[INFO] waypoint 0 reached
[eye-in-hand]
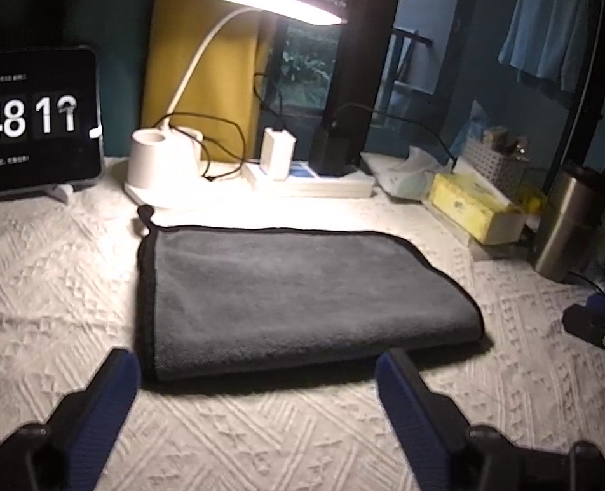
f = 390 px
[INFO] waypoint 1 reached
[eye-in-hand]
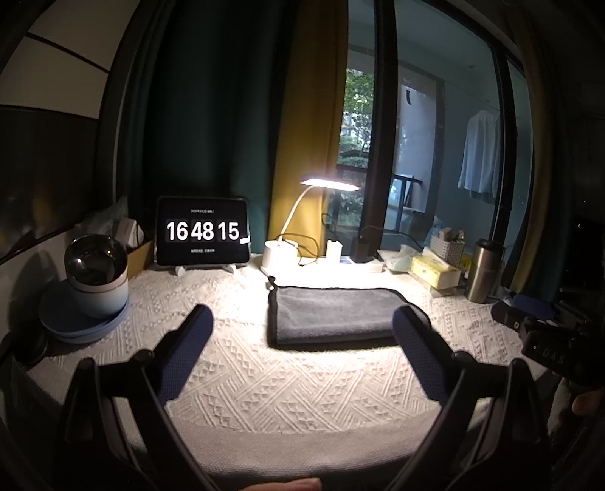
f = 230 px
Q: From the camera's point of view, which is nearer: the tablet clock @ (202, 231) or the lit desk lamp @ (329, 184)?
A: the lit desk lamp
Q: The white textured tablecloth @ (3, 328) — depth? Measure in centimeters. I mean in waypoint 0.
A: roughly 21.9 cm
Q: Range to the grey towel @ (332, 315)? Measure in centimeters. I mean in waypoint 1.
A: roughly 41.0 cm
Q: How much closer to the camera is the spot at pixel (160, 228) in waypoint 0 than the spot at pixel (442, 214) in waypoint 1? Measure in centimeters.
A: 181.0 cm
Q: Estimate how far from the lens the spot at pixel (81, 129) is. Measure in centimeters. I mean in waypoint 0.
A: roughly 40.1 cm
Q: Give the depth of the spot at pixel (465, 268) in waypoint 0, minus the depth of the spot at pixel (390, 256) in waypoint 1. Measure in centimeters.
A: -24.2 cm
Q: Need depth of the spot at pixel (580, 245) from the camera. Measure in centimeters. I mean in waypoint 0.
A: roughly 45.5 cm
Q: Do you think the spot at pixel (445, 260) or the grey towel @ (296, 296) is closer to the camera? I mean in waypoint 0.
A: the grey towel @ (296, 296)
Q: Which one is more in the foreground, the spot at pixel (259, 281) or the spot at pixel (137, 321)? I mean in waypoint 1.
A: the spot at pixel (137, 321)
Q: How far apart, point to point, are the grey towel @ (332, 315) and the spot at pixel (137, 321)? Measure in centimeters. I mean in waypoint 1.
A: roughly 35.1 cm
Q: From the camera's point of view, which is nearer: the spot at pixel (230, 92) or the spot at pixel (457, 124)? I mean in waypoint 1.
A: the spot at pixel (230, 92)
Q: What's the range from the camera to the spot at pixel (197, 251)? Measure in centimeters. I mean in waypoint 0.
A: roughly 35.5 cm
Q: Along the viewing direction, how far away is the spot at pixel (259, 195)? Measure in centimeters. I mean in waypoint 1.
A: roughly 62.9 cm
